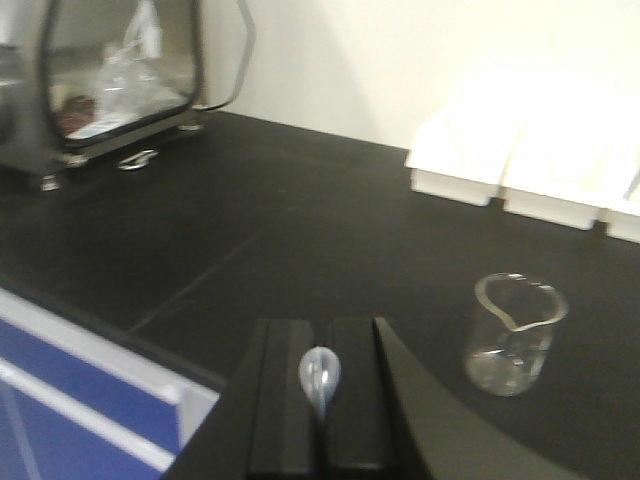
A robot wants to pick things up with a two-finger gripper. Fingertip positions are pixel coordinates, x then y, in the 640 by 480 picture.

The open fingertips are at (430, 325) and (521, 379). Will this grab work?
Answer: No

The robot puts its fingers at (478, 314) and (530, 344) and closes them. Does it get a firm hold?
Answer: No

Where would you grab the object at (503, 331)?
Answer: [[464, 305], [562, 338]]

